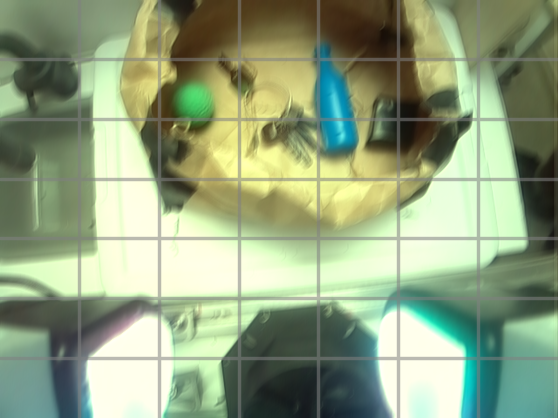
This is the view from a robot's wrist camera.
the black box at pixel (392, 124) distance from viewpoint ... 27.9cm
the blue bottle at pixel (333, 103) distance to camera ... 28.0cm
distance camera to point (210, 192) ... 19.9cm
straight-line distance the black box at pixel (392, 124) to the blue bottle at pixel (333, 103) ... 6.2cm
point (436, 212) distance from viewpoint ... 29.0cm
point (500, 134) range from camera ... 30.1cm
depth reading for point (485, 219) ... 28.8cm
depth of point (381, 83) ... 30.4cm
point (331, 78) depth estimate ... 28.4cm
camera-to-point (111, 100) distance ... 31.3cm
